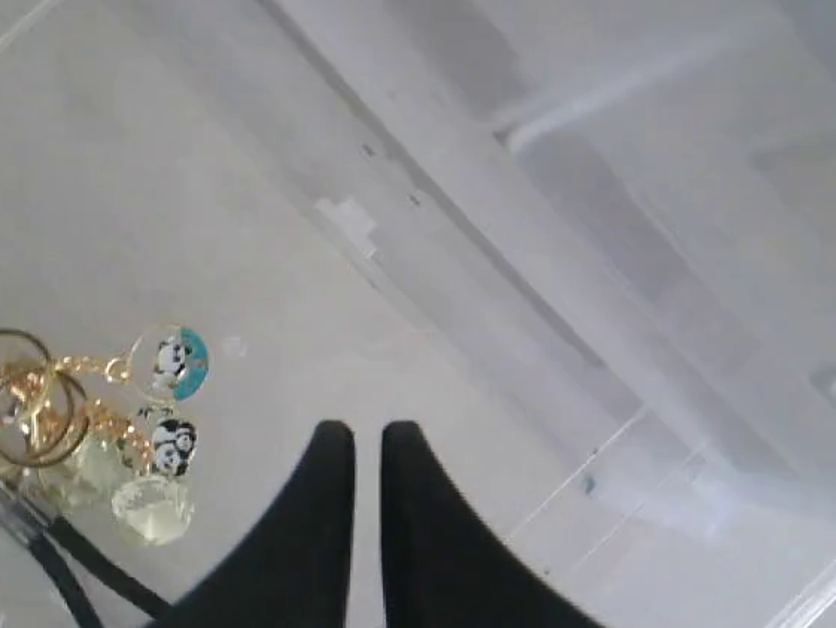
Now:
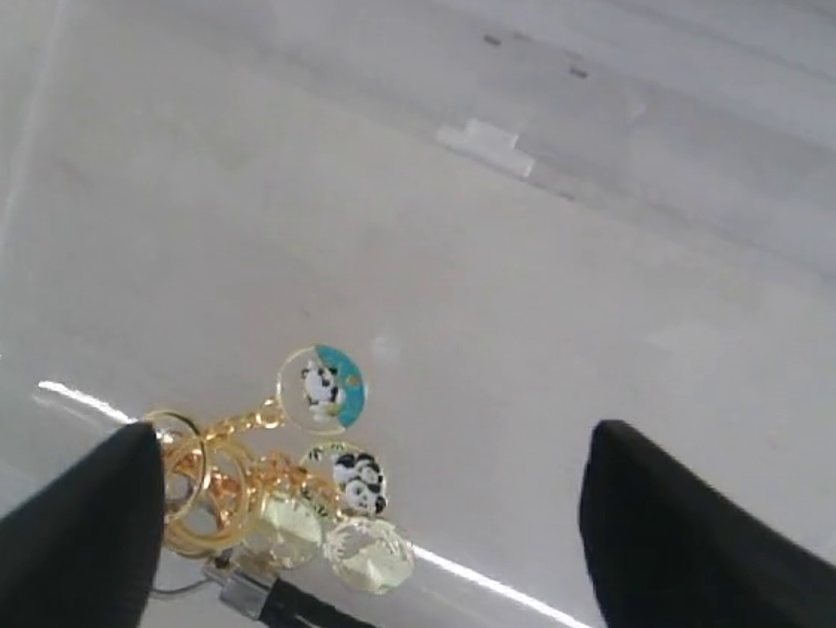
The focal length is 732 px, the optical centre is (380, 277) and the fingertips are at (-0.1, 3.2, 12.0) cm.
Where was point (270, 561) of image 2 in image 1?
[57, 497]
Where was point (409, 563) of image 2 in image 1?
[184, 524]
